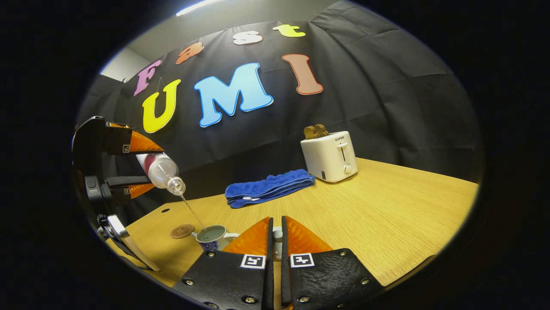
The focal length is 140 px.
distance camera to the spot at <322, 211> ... 267 millimetres.
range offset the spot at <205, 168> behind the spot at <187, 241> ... 378 millimetres.
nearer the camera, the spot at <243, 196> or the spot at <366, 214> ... The spot at <366, 214>.
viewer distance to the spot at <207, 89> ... 567 millimetres.
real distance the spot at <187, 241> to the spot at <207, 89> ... 740 millimetres.
